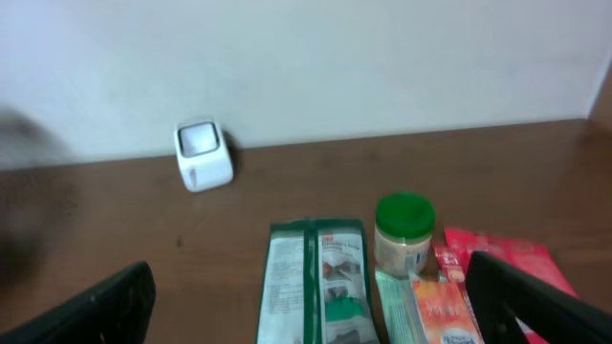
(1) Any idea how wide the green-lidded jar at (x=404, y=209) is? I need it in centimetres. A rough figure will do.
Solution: The green-lidded jar at (x=404, y=209) measures 6 cm across.
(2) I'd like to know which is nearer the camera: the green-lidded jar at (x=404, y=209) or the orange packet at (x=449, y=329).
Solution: Looking at the green-lidded jar at (x=404, y=209) and the orange packet at (x=449, y=329), the camera sits closer to the orange packet.
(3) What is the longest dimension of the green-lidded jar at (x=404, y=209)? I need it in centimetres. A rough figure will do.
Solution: Along its longest axis, the green-lidded jar at (x=404, y=209) measures 10 cm.
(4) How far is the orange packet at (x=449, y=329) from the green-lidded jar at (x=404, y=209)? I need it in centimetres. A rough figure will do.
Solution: Straight-line distance, the orange packet at (x=449, y=329) to the green-lidded jar at (x=404, y=209): 13 cm.
